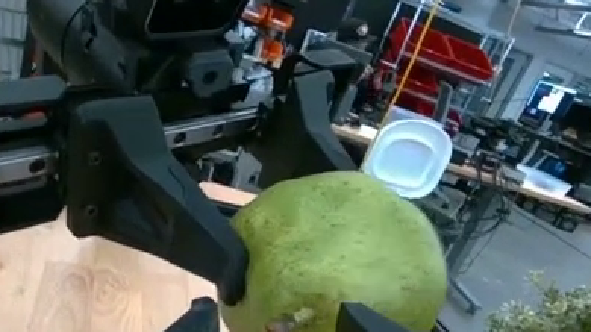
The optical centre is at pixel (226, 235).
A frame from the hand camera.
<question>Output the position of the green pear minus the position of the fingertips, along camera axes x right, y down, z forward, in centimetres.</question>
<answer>(2.3, -1.7, 3.5)</answer>
